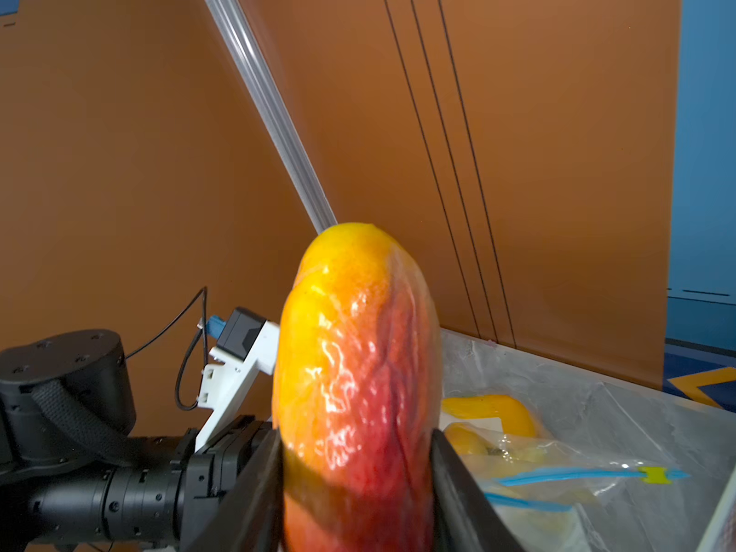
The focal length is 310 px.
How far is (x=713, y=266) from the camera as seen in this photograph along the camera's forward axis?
0.35m

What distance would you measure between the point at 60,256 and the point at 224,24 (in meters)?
0.48

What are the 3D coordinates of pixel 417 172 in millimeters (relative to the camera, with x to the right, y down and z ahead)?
(84, -166, 533)

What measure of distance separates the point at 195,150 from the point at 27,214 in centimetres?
26.6

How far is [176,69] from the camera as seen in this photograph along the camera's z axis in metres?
0.55

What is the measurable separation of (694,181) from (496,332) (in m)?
0.37

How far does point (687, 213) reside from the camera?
341 millimetres

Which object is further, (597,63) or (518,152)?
(518,152)

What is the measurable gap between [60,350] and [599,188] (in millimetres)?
525

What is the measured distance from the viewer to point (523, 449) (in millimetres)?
380

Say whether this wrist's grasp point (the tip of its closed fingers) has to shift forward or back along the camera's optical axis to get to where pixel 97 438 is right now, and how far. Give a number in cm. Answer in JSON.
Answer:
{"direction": "forward", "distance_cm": 8.9}

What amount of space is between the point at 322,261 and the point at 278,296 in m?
0.68

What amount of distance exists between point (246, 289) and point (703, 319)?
2.412 feet

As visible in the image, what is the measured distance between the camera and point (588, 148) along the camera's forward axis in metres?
0.36

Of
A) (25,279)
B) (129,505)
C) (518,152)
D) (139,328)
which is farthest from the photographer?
(139,328)

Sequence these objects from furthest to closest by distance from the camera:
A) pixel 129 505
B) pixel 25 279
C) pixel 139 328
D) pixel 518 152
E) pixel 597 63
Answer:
1. pixel 139 328
2. pixel 25 279
3. pixel 518 152
4. pixel 597 63
5. pixel 129 505

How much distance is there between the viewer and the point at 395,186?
58.1 centimetres

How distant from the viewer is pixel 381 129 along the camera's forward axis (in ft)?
1.73

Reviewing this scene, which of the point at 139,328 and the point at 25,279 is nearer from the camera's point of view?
the point at 25,279

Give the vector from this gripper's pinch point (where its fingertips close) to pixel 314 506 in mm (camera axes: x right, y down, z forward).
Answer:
(-10, 2, -22)

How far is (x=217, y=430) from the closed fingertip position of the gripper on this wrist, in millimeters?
163

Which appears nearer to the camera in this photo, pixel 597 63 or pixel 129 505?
pixel 129 505

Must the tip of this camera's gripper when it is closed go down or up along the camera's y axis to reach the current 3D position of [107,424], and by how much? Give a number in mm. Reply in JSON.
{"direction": "down", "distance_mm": 40}

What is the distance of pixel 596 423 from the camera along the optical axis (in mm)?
448

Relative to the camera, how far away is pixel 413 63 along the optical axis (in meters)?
0.43

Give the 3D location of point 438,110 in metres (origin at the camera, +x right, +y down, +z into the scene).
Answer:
(0.100, -0.223, 0.445)

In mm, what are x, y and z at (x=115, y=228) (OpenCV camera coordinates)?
(-437, -76, 517)
